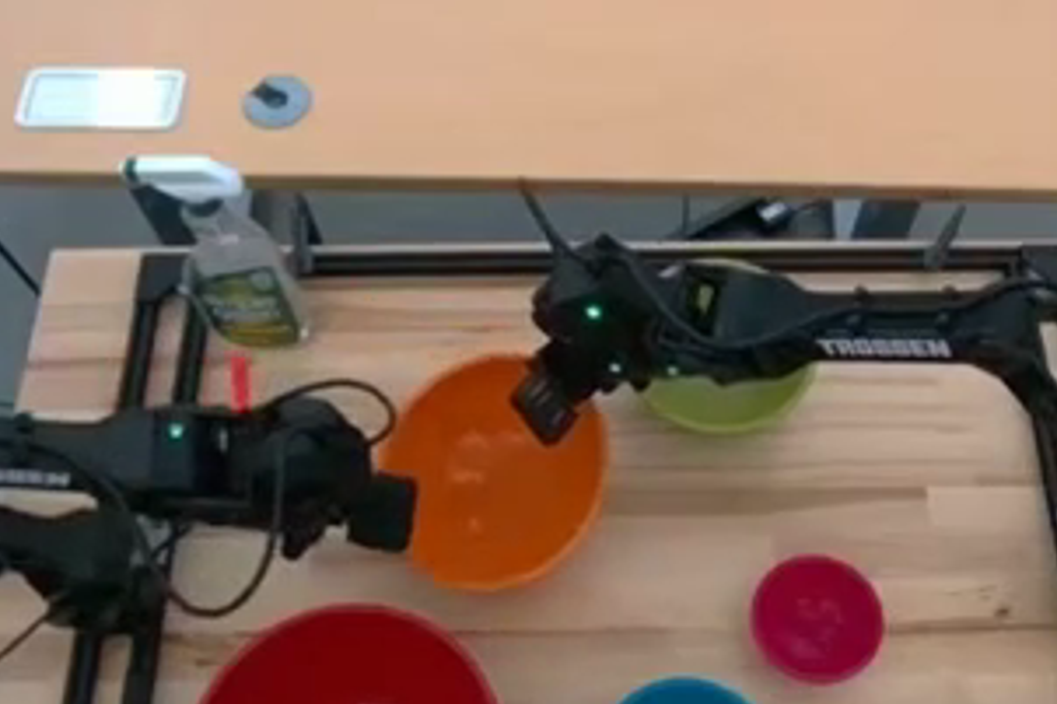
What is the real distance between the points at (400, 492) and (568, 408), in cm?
15.2
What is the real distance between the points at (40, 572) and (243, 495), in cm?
22.2
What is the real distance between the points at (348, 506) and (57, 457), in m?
0.237
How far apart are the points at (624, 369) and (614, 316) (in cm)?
8.4
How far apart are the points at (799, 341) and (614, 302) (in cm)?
13.6
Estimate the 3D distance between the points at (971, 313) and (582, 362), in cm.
32.8
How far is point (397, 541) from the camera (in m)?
0.893
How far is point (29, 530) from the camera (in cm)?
87.0
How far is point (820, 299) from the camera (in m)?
0.787
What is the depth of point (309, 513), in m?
0.892
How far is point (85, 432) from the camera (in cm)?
75.2
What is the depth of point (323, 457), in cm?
79.1
